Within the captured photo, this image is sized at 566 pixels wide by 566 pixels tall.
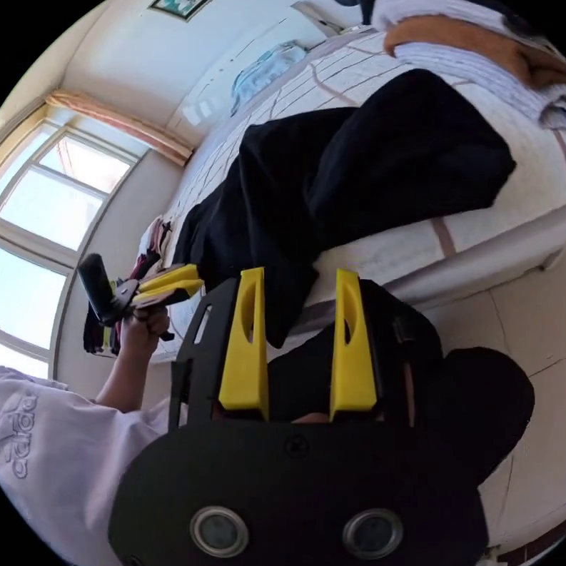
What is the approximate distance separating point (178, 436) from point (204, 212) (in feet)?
1.817

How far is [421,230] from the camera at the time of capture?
16.2cm

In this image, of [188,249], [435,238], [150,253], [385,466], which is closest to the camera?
[385,466]

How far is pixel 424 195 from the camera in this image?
15.0 centimetres

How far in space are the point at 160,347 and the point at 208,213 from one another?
0.527 metres

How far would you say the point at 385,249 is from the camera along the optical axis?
0.190 meters

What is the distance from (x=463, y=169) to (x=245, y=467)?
9.69 inches

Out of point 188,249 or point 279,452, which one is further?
point 188,249

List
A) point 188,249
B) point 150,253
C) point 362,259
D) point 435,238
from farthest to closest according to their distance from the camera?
point 150,253
point 188,249
point 362,259
point 435,238

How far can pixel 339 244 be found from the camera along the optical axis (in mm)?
220

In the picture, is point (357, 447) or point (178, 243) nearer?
point (357, 447)

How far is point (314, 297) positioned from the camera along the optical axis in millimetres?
243

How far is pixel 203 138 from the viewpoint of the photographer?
1.982 m

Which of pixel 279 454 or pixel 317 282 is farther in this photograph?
pixel 317 282

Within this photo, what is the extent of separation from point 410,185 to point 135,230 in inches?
77.72

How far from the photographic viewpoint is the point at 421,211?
0.156 meters

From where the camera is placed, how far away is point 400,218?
0.170 meters

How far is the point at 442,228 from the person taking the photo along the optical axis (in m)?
0.150

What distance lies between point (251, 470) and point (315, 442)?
18 millimetres

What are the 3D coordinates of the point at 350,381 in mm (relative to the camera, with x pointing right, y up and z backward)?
(23, -34, -62)

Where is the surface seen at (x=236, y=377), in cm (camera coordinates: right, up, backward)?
(-1.7, -3.3, -6.5)

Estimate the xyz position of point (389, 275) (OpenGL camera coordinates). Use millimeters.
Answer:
(115, 9, -198)
